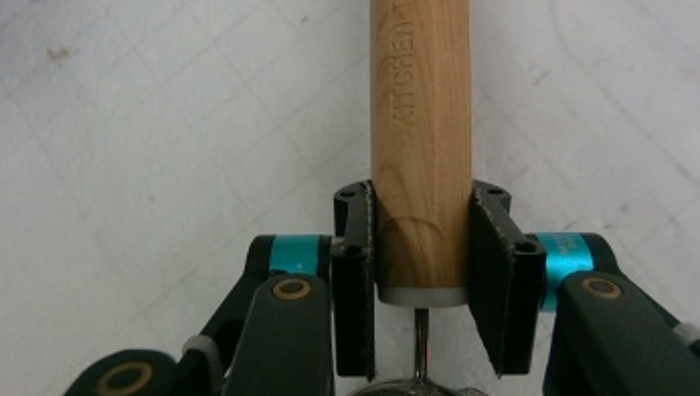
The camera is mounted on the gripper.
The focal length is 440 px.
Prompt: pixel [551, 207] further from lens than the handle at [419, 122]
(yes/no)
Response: yes

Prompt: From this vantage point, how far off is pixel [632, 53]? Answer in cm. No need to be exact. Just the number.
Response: 12

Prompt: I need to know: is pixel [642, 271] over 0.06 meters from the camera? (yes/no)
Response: yes

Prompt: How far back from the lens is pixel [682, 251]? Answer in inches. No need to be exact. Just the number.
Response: 4

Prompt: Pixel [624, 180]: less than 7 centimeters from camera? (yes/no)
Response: no

